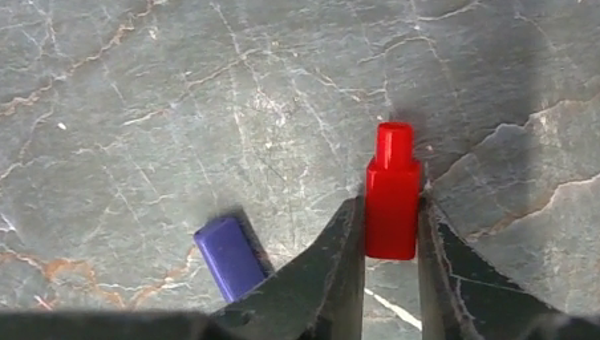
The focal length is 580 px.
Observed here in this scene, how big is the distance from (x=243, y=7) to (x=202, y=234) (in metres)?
0.061

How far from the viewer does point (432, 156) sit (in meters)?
0.145

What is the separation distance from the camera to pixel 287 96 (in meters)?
0.152

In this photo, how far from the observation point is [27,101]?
0.174 m

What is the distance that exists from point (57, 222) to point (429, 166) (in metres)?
0.111

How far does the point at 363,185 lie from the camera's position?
6.02 inches

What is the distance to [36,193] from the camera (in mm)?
182

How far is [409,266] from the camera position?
0.512 ft

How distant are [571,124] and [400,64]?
4.5 cm

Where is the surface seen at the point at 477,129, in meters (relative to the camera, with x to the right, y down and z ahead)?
(0.045, -0.010, 0.140)

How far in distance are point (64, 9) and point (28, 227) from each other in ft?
0.219

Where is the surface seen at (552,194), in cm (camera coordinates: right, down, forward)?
(6.5, 0.7, 13.9)

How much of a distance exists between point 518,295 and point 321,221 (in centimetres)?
8.0

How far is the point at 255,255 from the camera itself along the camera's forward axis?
16.6 cm

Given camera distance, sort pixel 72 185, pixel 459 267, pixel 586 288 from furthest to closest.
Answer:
pixel 72 185 → pixel 586 288 → pixel 459 267

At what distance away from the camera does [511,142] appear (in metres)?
0.138

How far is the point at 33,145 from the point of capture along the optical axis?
17.7 centimetres

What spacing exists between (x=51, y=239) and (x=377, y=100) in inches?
4.25

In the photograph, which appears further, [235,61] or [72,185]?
[72,185]

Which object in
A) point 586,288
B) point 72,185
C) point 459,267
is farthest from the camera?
point 72,185

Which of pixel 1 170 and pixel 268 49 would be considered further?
pixel 1 170

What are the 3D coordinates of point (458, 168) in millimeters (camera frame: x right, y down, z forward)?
(41, 0, 144)

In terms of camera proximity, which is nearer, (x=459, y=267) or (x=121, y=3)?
(x=459, y=267)
